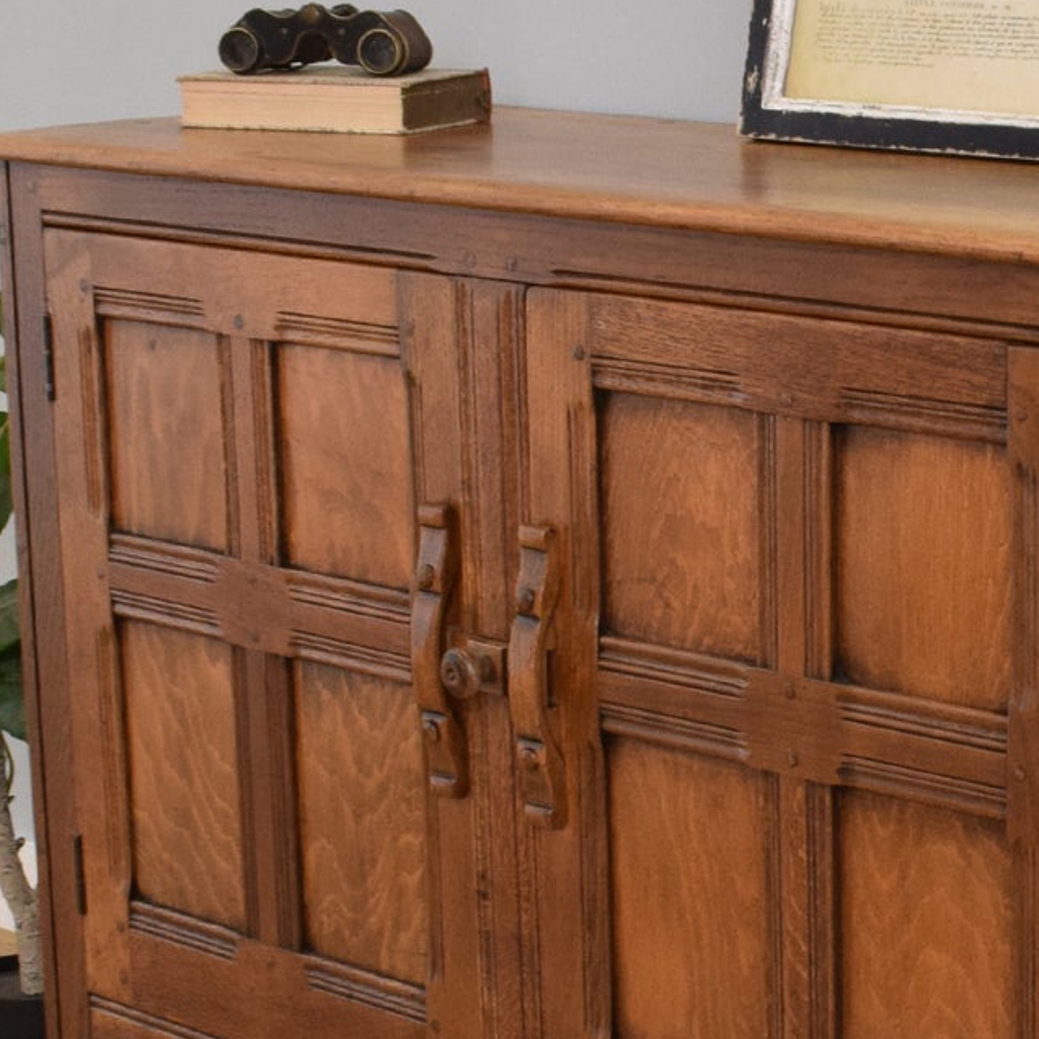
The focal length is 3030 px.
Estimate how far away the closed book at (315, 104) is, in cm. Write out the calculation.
Endpoints: (181, 96), (493, 104)
Physical size ≈ 29.3 cm
Size in pixels = √((493 − 181)² + (104 − 96)²) = 312 px
Depth = focal length × physical size / size in pixels = 3030 × 29.3 / 312 = 284.5 cm
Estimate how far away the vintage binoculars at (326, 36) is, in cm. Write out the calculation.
Endpoints: (220, 39), (431, 43)
Physical size ≈ 20.3 cm
Size in pixels = √((431 − 220)² + (43 − 39)²) = 211 px
Depth = focal length × physical size / size in pixels = 3030 × 20.3 / 211 = 291.5 cm
